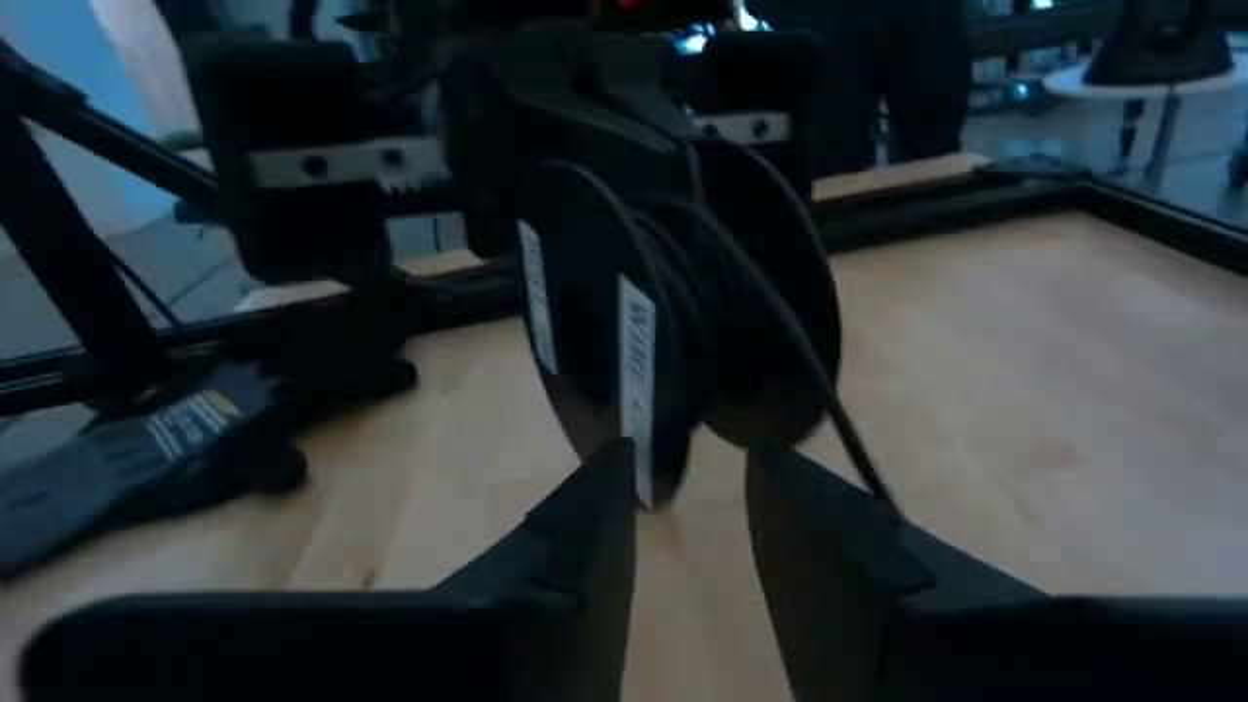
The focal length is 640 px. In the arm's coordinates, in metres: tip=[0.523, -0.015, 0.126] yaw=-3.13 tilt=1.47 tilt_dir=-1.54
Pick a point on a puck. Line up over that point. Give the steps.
Puck: at (671, 334)
Spot straight below the gripper: below the image
Gap right in the image ≈ 0.000 m
Gap up in the image ≈ 0.008 m
Image right, in the arm's axes = (cos(yaw), sin(yaw)) = (cos(-3.13), sin(-3.13)) = (-1.000, -0.012)
Image up, in the arm's axes = (-sin(yaw), cos(yaw)) = (0.012, -1.000)
Move = gap right × image right + gap up × image up = 0.000 × (-1.000, -0.012) + 0.008 × (0.012, -1.000) = (0.000, -0.008) m
Goal = tip + move = (0.523, -0.015) + (0.000, -0.008) = (0.523, -0.023) m
Length of the move = √(0.000² + (-0.008)²) = 0.008 m
Lined up before the move (within 0.02 m)? 0.008 < 0.02, so yes
